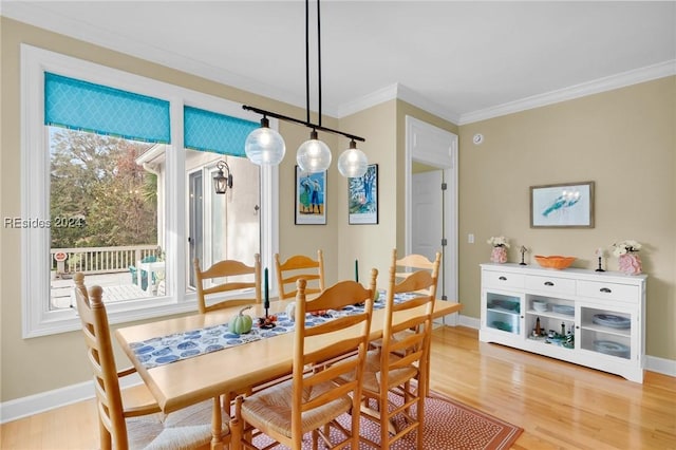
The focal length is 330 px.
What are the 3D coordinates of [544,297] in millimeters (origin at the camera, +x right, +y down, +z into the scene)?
(2138, 749, 3459)

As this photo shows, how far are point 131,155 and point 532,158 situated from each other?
158 inches

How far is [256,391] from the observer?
1745mm

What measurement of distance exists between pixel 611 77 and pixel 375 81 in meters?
2.21

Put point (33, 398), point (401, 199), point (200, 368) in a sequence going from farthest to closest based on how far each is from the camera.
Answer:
point (401, 199)
point (33, 398)
point (200, 368)

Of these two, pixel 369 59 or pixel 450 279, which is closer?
pixel 369 59

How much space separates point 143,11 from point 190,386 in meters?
2.38

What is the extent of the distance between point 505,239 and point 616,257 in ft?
3.27

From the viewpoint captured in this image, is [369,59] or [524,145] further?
[524,145]

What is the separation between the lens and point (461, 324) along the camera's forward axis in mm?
4270

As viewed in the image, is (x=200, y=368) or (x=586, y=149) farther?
(x=586, y=149)

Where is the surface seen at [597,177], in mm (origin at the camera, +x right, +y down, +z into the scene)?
(2557, -463, 3295)

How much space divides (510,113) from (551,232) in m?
1.43

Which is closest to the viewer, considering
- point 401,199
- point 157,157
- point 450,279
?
point 157,157

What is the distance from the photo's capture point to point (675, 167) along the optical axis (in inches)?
114

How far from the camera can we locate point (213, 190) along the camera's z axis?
12.0 ft

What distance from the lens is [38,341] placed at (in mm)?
2270

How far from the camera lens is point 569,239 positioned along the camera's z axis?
11.3ft

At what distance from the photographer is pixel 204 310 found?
6.81ft

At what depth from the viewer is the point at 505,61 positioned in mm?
2873

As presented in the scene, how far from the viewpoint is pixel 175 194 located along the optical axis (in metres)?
2.86

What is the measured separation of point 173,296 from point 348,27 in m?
2.57

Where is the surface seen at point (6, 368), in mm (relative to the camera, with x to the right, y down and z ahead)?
(-2143, 926, 2162)
